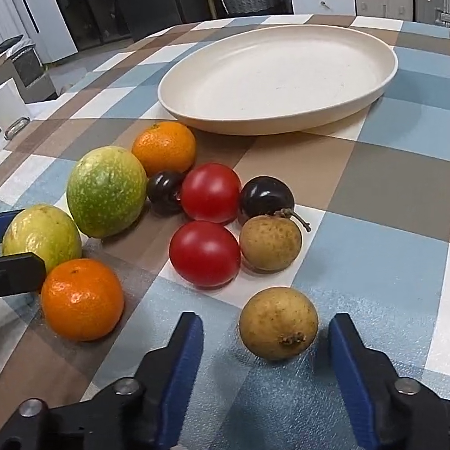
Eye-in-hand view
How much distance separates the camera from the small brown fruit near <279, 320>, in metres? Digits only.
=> 0.112
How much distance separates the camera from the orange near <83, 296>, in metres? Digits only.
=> 0.127
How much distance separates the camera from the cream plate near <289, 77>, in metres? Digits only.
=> 0.266
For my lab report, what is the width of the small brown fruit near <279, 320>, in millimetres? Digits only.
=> 28
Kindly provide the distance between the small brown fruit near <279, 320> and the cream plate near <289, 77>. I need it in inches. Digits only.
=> 9.1
